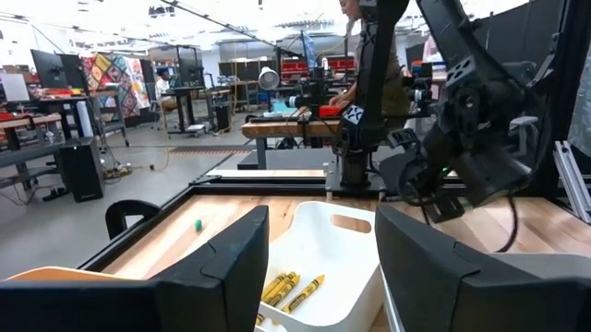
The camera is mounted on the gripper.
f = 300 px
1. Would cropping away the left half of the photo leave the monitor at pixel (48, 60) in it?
no
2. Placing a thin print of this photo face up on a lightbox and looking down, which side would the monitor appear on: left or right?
left
